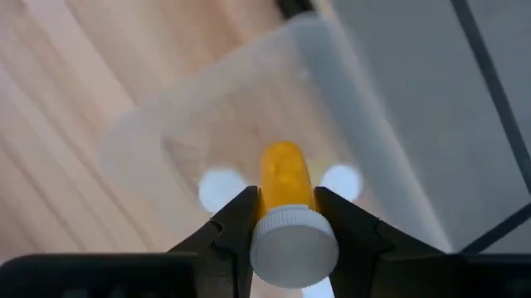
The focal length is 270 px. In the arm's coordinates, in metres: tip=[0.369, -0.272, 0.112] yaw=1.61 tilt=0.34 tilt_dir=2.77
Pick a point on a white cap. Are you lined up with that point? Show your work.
White cap: pixel (292, 243)
Going straight down, the gripper lands at: (289, 195)
Gap right in the picture ≈ -0.006 m
Gap up in the picture ≈ -0.008 m
Picture right, in the arm's axes = (cos(yaw), sin(yaw)) = (cos(1.61), sin(1.61)) = (-0.039, 0.999)
Picture up, in the arm's axes = (-sin(yaw), cos(yaw)) = (-0.999, -0.039)
Move = gap right · picture right + gap up · picture up = -0.006 · (-0.039, 0.999) + (-0.008) · (-0.999, -0.039) = (0.008, -0.006) m
Target = tip + move = (0.369, -0.272) + (0.008, -0.006) = (0.377, -0.278) m
Length of the move = √(0.008² + (-0.006)²) = 0.010 m
Lined up (within 0.02 m)? 0.010 < 0.02, so yes
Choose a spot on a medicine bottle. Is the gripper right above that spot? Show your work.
Medicine bottle: pixel (284, 175)
Going straight down, the gripper lands at: (289, 195)
Gap right in the picture ≈ -0.003 m
Gap up in the picture ≈ 0.008 m
Picture right, in the arm's axes = (cos(yaw), sin(yaw)) = (cos(1.61), sin(1.61)) = (-0.039, 0.999)
Picture up, in the arm's axes = (-sin(yaw), cos(yaw)) = (-0.999, -0.039)
Move = gap right · picture right + gap up · picture up = -0.003 · (-0.039, 0.999) + 0.008 · (-0.999, -0.039) = (-0.008, -0.003) m
Target = tip + move = (0.369, -0.272) + (-0.008, -0.003) = (0.361, -0.275) m
Length of the move = √((-0.008)² + (-0.003)²) = 0.009 m
Lined up (within 0.02 m)? 0.009 < 0.02, so yes
